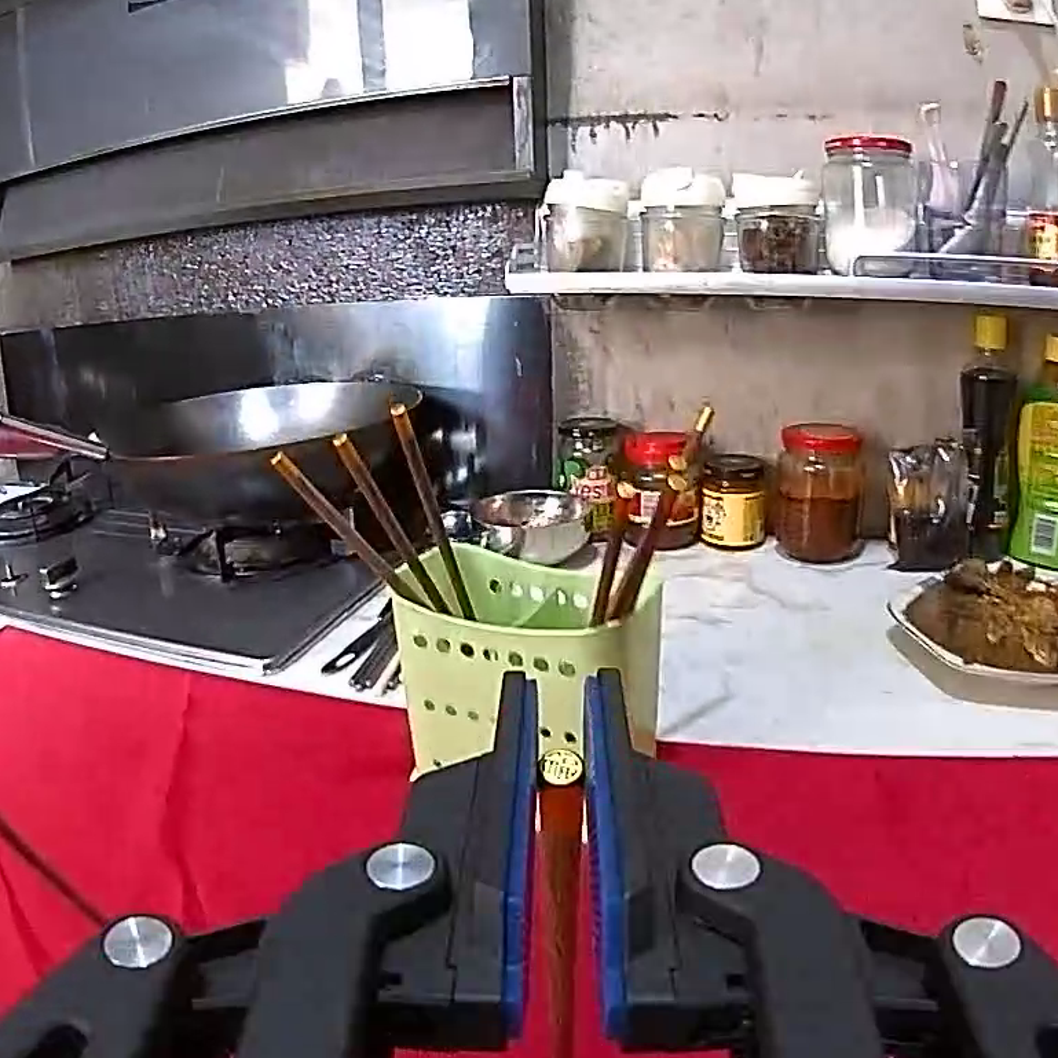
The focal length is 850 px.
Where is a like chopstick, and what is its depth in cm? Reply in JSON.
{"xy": [288, 471], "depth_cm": 40.1}
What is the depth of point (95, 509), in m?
1.016
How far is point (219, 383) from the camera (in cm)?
106.1
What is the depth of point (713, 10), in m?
0.781
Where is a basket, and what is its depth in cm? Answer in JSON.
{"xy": [533, 595], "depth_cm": 50.4}
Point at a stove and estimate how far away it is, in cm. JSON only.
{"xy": [251, 601], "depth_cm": 74.2}
